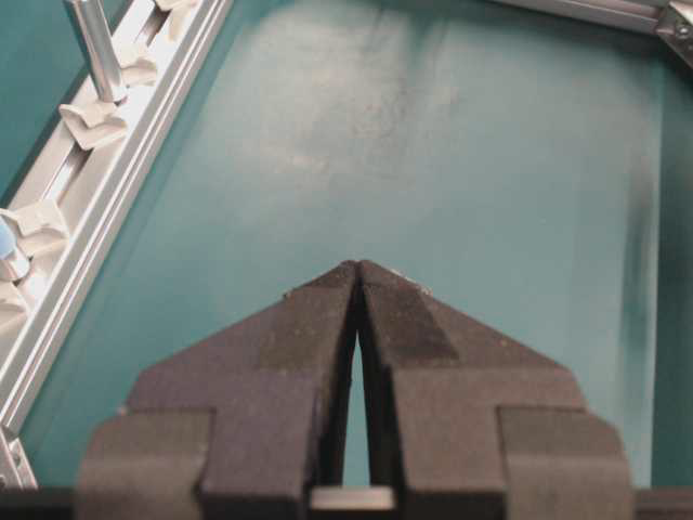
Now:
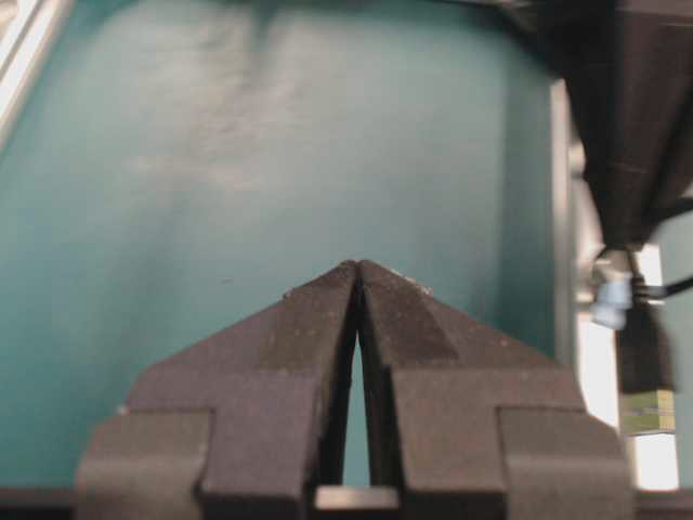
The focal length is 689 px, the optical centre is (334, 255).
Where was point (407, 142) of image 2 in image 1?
[562, 164]
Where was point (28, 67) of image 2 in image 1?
[194, 56]
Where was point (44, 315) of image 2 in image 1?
[202, 301]
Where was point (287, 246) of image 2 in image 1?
[440, 257]
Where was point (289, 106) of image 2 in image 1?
[444, 117]
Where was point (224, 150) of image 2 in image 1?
[379, 154]
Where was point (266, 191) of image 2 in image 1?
[420, 199]
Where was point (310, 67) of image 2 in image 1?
[465, 80]
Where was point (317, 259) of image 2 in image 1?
[470, 273]
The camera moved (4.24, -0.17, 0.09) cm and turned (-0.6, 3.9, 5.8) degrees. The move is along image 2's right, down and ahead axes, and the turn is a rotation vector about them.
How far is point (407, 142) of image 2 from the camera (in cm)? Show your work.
In image 1: (562, 164)
Lens distortion: small
Without the rotation = (562, 164) rotated by (0.6, -3.9, -5.8) degrees = (501, 139)
Parallax in x = 501 - 407 = 94 px
Pixels from centre = 501 - 334 = 167 px
Depth = (focal length * move right - pixels from centre * move ahead) / parallax = (689 * 4.24 - 167 * 0.09) / 94 = (2921.36 - 15.03) / 94 = 2906.33 / 94 = 30.9 cm
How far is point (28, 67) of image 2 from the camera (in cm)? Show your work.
In image 1: (194, 56)
Lens distortion: small
Without the rotation = (194, 56) rotated by (0.6, -3.9, -5.8) degrees = (124, 63)
Parallax in x = 124 - 28 = 96 px
Pixels from centre = 124 - 334 = -210 px
Depth = (focal length * move right - pixels from centre * move ahead) / parallax = (689 * 4.24 - (-210) * 0.09) / 96 = (2921.36 - (-18.9)) / 96 = 2940.26 / 96 = 30.6 cm
